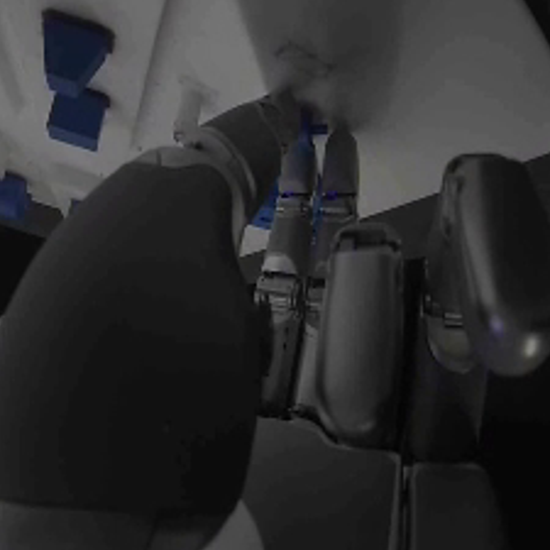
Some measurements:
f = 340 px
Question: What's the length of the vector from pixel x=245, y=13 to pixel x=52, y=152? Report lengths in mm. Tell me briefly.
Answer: A string stretched from pixel x=245, y=13 to pixel x=52, y=152 would measure 175 millimeters.

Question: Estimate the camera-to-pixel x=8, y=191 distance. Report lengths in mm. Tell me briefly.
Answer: The distance from the camera to pixel x=8, y=191 is 229 millimeters.

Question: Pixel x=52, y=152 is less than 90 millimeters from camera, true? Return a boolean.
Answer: False

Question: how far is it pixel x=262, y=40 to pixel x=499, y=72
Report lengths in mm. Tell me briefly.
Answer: Measured in 3D, the distance from pixel x=262, y=40 to pixel x=499, y=72 is 82 millimeters.

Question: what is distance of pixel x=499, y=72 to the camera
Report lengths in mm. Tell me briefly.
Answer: The z-distance from the camera to pixel x=499, y=72 is 91 millimeters.

